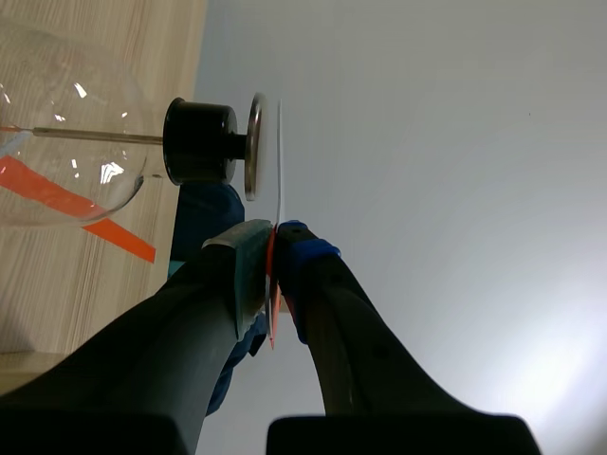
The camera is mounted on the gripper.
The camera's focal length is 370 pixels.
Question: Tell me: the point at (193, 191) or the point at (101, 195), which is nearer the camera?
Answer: The point at (101, 195).

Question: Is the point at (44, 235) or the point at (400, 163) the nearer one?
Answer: The point at (44, 235).

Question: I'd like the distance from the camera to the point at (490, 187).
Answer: 1011 millimeters.

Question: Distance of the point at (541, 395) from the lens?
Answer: 1443 millimeters.

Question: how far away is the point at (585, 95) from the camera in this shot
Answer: 920 millimeters.

